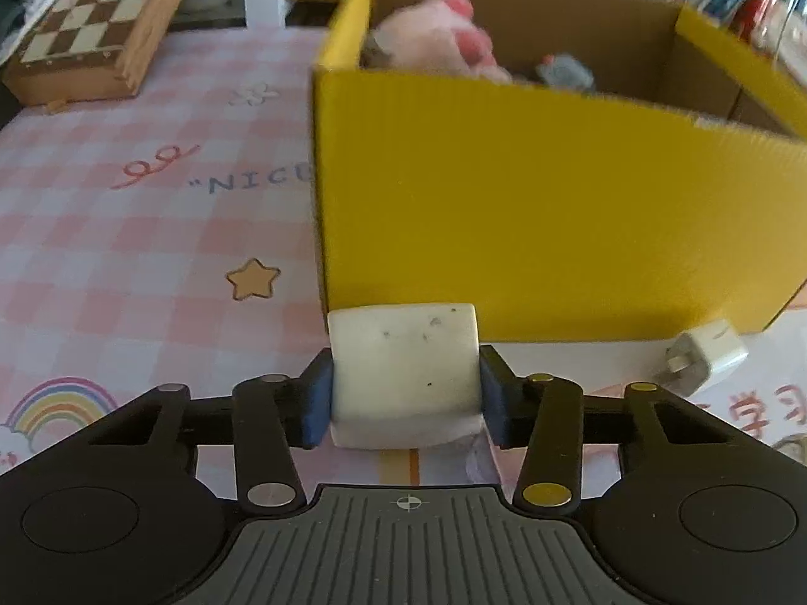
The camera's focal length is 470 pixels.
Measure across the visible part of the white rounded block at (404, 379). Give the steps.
Real size ≈ 5.2 cm
Edge pixels: (402, 305), (407, 449)
Apparent size = √((407 − 402)² + (449 − 305)²) = 144 px
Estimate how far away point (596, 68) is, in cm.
31.5
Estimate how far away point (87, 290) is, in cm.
19.5
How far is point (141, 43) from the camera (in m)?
0.321
